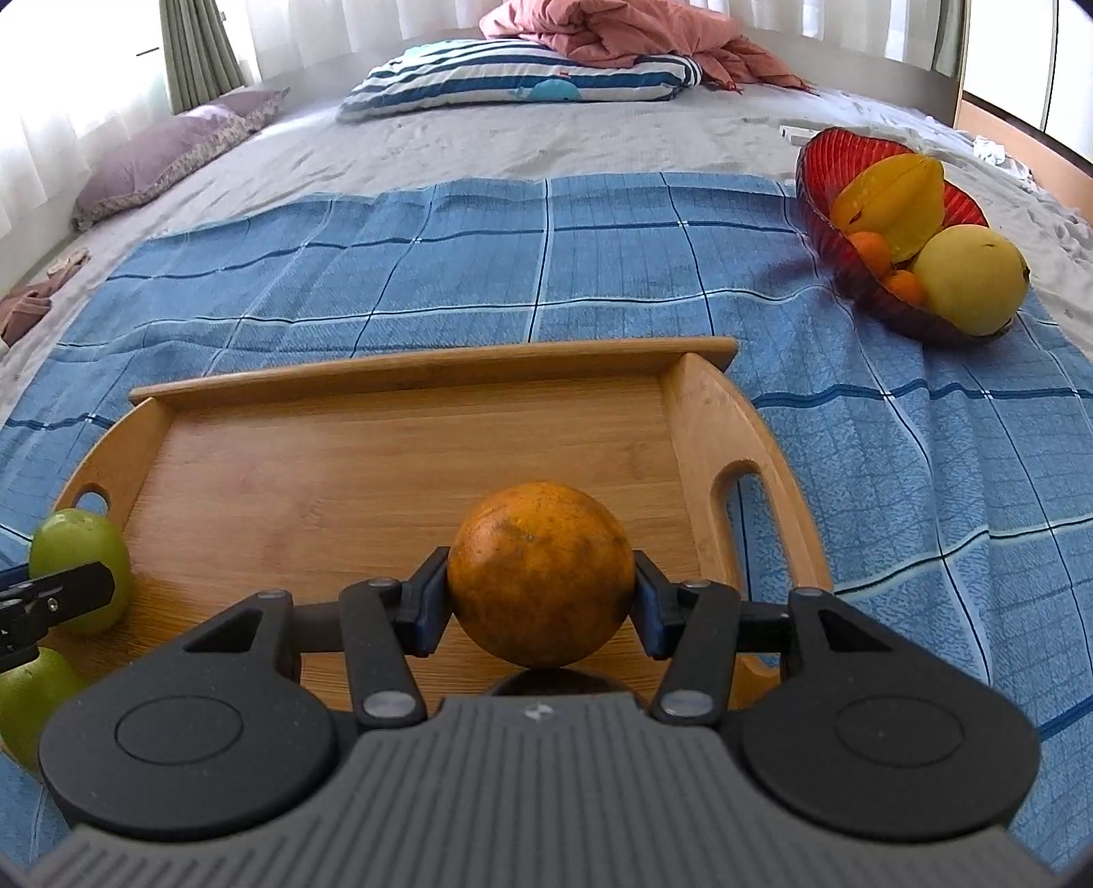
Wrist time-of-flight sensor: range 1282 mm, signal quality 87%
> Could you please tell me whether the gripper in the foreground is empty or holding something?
The gripper is holding a round orange fruit between its fingers.
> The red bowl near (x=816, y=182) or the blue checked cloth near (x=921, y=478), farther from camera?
the red bowl
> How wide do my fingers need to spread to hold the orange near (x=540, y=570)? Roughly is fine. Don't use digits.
forty-four millimetres
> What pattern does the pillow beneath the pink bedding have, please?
Blue and white stripes.
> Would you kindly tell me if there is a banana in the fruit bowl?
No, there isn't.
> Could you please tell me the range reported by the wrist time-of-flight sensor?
1282 mm.
